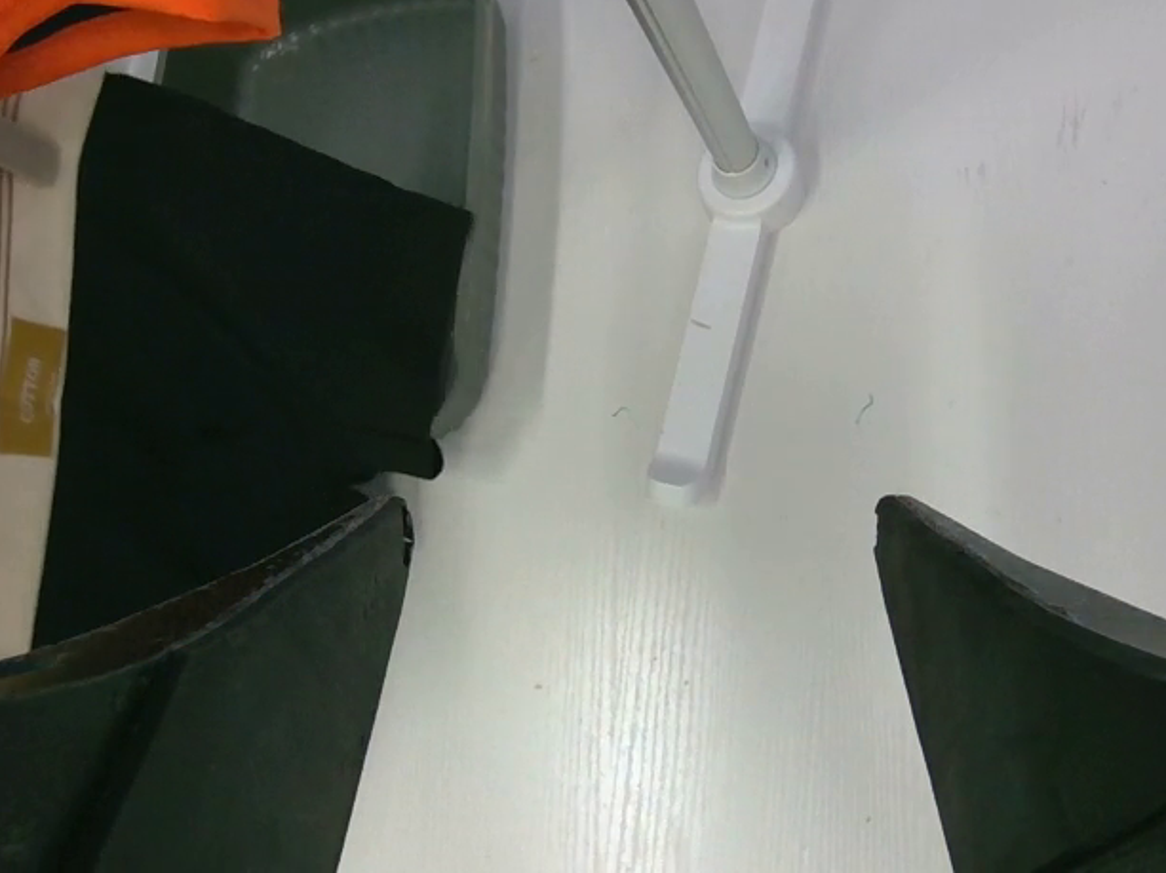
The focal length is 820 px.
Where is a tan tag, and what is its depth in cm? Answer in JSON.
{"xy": [29, 387], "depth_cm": 34.3}
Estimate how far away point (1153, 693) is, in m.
0.068
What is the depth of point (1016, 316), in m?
0.414
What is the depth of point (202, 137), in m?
0.382
